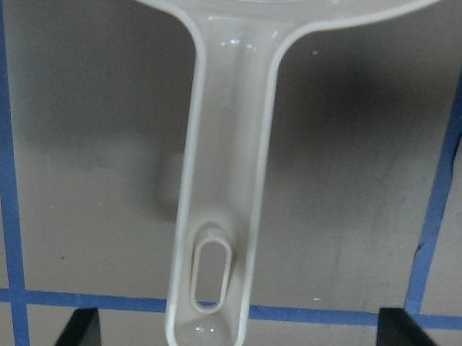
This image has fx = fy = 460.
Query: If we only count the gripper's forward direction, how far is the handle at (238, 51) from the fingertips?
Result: The handle at (238, 51) is 80 mm ahead.
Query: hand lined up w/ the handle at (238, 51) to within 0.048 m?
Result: Nope
